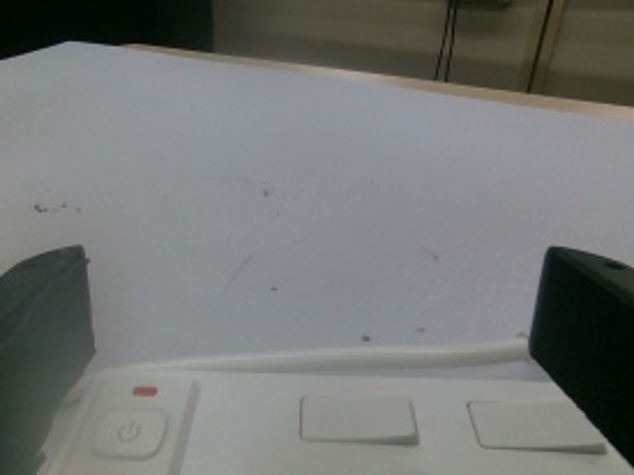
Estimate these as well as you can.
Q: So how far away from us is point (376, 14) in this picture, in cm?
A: 151.0 centimetres
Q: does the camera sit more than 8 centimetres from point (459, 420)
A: Yes
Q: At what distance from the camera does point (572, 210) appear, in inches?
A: 10.7 inches
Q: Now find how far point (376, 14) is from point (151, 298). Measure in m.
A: 1.493 metres
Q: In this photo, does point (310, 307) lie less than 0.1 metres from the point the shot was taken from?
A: No
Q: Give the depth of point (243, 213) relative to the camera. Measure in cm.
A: 26.8 centimetres
